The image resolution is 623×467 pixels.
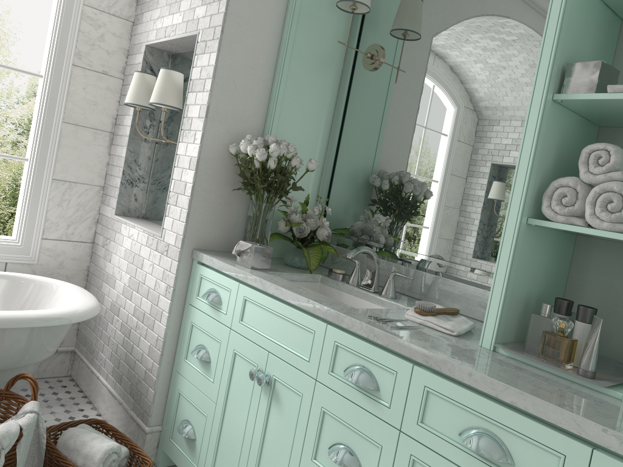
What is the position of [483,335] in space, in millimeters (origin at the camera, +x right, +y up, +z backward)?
(576, -416, -1802)

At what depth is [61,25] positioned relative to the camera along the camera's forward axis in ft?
10.9

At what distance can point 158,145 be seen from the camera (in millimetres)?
3488

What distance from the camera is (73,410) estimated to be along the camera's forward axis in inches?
126

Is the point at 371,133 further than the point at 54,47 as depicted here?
No

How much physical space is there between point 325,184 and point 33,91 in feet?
21.2

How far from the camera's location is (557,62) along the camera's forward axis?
69.1 inches

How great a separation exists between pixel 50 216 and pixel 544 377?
3.03 m

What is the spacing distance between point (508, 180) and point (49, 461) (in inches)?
91.2

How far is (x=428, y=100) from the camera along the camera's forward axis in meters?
2.65

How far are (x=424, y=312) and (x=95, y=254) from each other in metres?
2.45

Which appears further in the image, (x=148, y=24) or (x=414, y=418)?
(x=148, y=24)

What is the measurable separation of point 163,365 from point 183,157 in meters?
1.07

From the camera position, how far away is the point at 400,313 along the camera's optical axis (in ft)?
6.94

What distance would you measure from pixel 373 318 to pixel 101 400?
2.13 meters

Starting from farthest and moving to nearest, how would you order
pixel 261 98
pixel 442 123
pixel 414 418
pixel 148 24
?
pixel 148 24 > pixel 261 98 > pixel 442 123 > pixel 414 418

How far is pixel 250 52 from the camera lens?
2803 millimetres

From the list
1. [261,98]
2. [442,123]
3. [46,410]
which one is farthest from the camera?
[46,410]

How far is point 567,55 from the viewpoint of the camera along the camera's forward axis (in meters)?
1.80

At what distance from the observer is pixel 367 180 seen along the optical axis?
290 centimetres

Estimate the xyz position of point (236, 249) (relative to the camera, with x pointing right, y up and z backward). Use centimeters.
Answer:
(-35, -18, -253)

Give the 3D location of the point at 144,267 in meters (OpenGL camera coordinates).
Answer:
(-0.93, -0.32, -3.00)

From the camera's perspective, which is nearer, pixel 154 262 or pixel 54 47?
pixel 154 262
